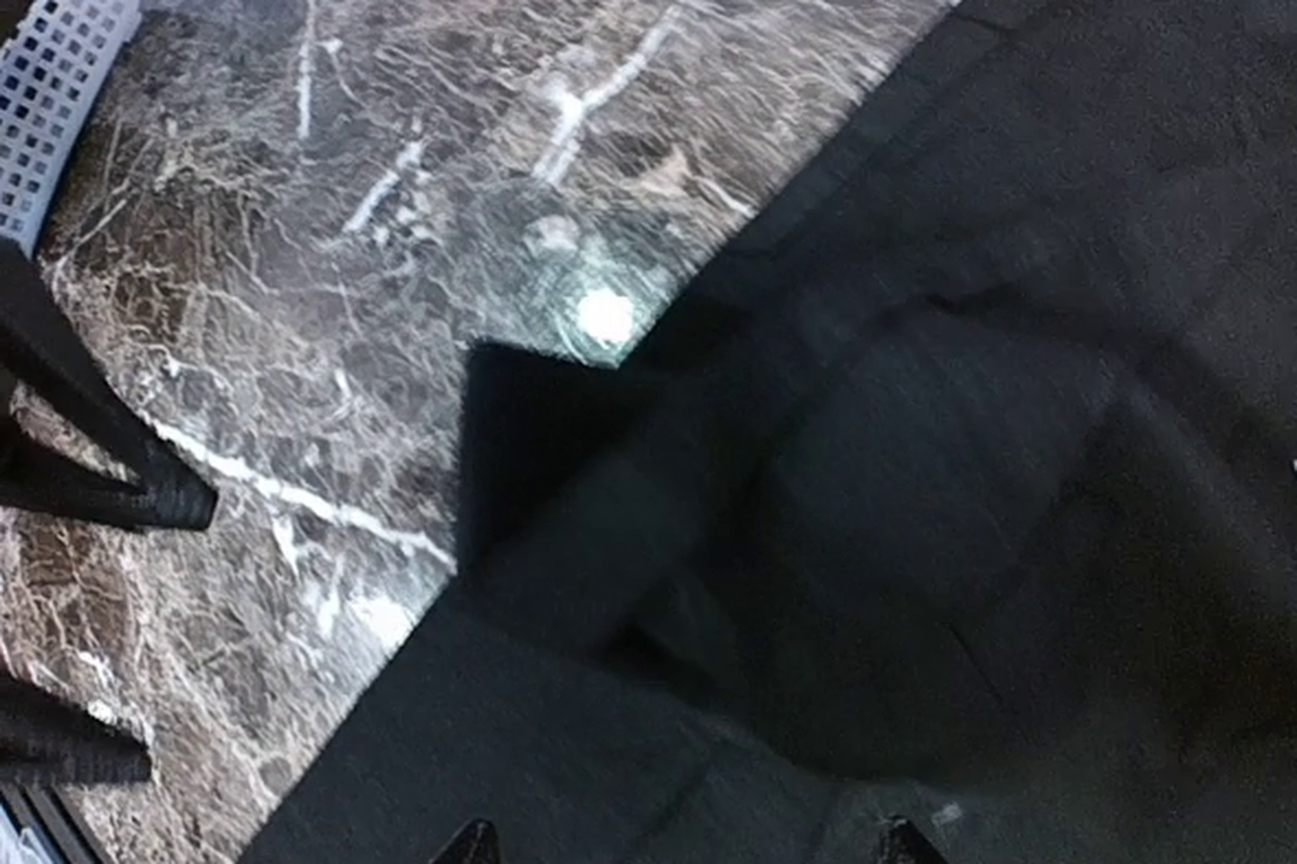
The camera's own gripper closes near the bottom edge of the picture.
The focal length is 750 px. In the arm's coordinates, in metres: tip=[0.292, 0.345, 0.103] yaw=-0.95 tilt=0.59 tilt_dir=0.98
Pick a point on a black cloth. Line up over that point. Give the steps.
Black cloth: pixel (1078, 528)
Where the gripper would land: (767, 726)
Offset right in the image ≈ 0.073 m
Offset up in the image ≈ 0.045 m
Image right, in the arm's axes = (cos(yaw), sin(yaw)) = (cos(-0.95), sin(-0.95)) = (0.582, -0.813)
Image up, in the arm's axes = (-sin(yaw), cos(yaw)) = (0.813, 0.582)
Move = offset right × image right + offset up × image up = 0.073 × (0.582, -0.813) + 0.045 × (0.813, 0.582) = (0.079, -0.033) m
Target = tip + move = (0.292, 0.345) + (0.079, -0.033) = (0.371, 0.312) m
Distance to move = √(0.079² + (-0.033)²) = 0.086 m
Lined up already (within 0.02 m)? 0.086 ≥ 0.02, so no
